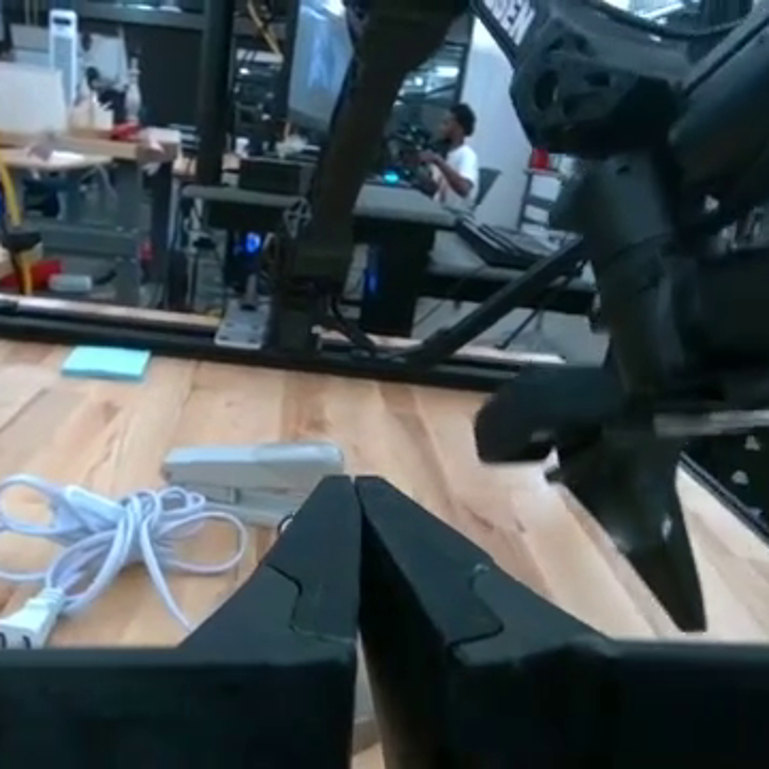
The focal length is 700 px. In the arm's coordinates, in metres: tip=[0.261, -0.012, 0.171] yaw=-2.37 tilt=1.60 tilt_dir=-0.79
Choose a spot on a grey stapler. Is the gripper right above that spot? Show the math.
Grey stapler: at (257, 479)
Where the gripper would land: below the image
Gap right in the image ≈ -0.025 m
Gap up in the image ≈ 0.293 m
Image right, in the arm's axes = (cos(yaw), sin(yaw)) = (cos(-2.37), sin(-2.37)) = (-0.717, -0.697)
Image up, in the arm's axes = (-sin(yaw), cos(yaw)) = (0.697, -0.717)
Move = gap right × image right + gap up × image up = -0.025 × (-0.717, -0.697) + 0.293 × (0.697, -0.717) = (0.222, -0.193) m
New position = tip + move = (0.261, -0.012) + (0.222, -0.193) = (0.483, -0.205) m
Length of the move = √(0.222² + (-0.193)²) = 0.294 m
Lined up (within 0.02 m)? 0.294 ≥ 0.02, so no
